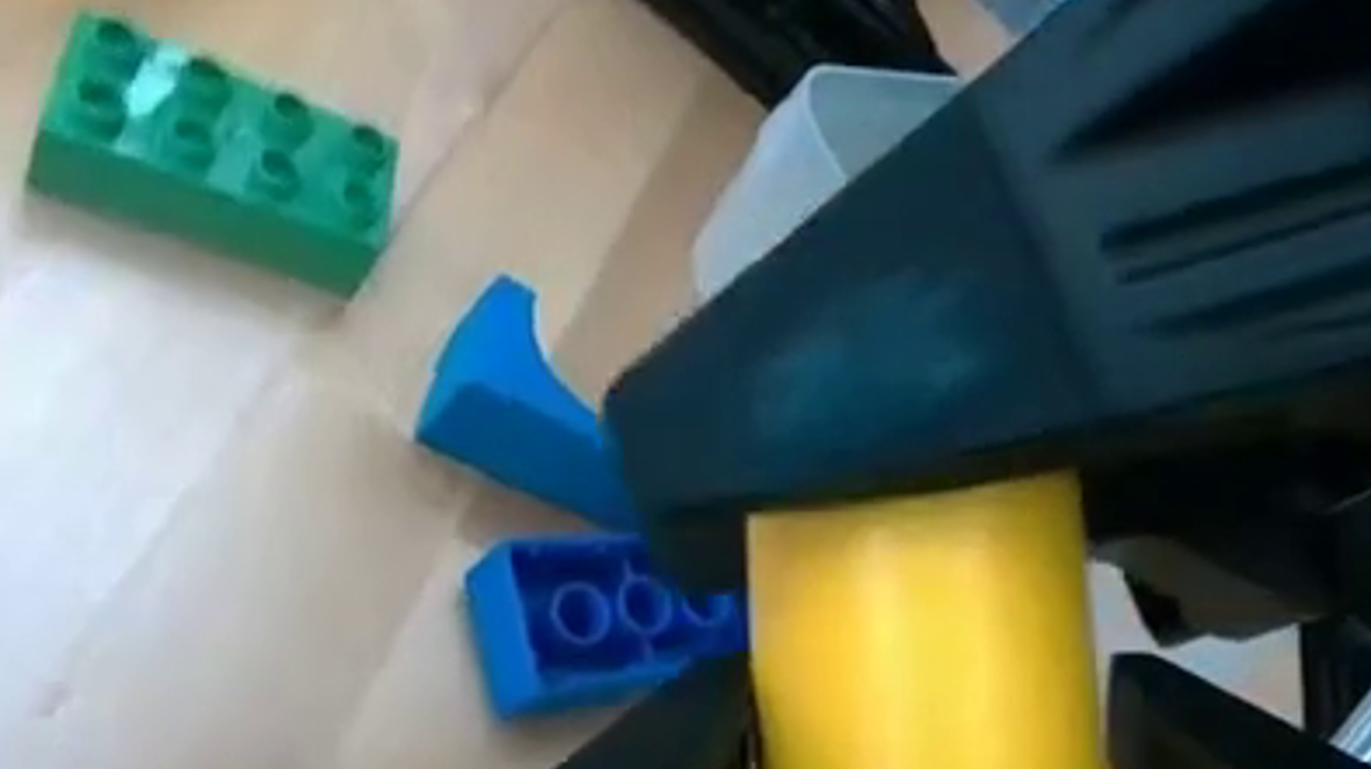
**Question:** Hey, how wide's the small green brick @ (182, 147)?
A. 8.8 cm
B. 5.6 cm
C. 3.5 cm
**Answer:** C

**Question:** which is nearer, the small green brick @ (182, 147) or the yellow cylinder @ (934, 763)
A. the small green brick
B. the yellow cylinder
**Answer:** B

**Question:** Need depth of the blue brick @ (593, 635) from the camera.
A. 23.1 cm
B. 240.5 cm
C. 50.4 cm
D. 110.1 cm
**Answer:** A

